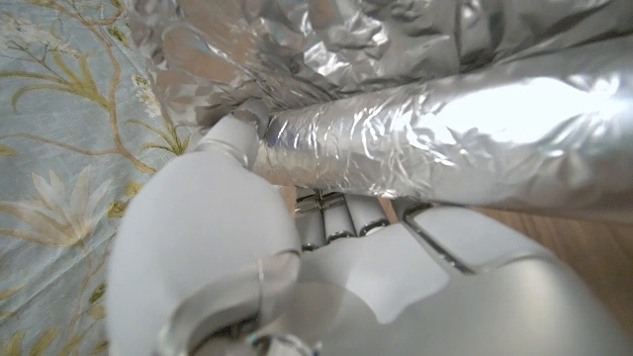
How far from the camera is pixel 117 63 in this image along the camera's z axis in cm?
41.8

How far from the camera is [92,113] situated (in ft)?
1.19

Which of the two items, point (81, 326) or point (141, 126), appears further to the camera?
point (141, 126)

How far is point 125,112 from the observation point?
402 mm

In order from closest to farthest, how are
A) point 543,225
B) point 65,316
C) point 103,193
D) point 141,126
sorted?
point 543,225
point 65,316
point 103,193
point 141,126

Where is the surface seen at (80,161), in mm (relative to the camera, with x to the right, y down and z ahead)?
(-351, -30, 334)

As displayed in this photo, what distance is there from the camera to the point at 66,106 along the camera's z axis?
1.112ft

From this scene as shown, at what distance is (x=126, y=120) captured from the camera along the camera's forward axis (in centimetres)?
40.0

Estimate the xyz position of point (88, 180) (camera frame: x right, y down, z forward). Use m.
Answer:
(-0.340, -0.004, 0.335)

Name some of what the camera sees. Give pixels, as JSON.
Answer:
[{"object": "foil roll", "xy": [425, 138]}]

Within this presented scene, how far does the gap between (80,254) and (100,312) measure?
0.08 meters

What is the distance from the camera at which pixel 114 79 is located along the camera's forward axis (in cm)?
40.5

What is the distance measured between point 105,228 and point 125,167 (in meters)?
0.10

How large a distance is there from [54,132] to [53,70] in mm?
97

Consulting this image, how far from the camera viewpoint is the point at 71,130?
33.6cm

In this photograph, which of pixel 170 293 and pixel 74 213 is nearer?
pixel 170 293

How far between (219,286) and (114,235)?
16.60 inches

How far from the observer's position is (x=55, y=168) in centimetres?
31.1
